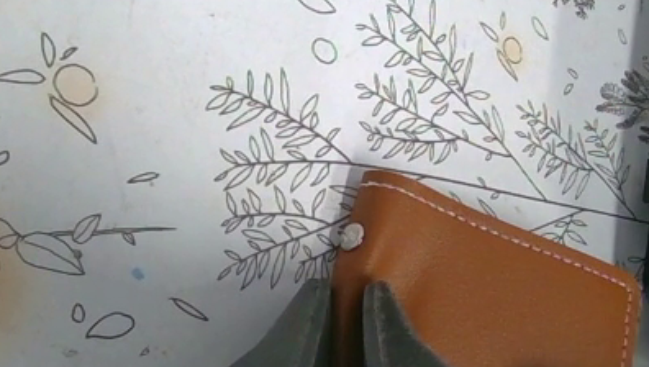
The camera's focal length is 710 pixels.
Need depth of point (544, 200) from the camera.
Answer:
That's 195 mm.
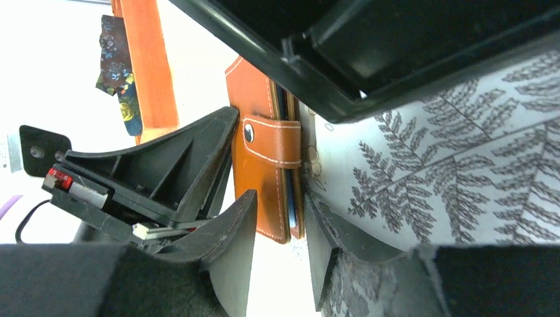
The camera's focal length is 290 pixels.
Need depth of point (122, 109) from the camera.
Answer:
That's 388 mm.
